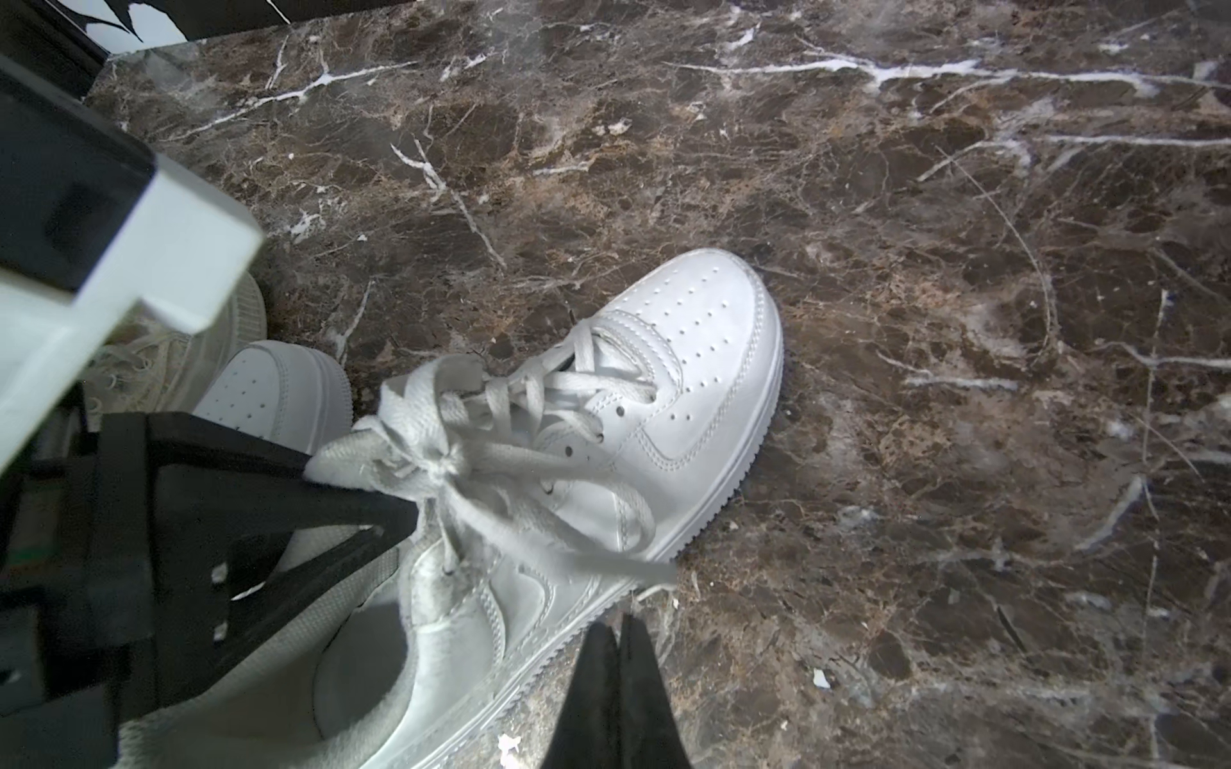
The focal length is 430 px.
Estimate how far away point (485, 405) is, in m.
0.15
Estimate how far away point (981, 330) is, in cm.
21.8
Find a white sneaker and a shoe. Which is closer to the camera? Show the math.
White sneaker: pixel (566, 471), depth ≈ 15.8 cm
Shoe: pixel (156, 366), depth ≈ 26.8 cm
Comparison: 15.8 < 26.8
Closer to the camera: white sneaker
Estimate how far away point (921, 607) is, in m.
0.19
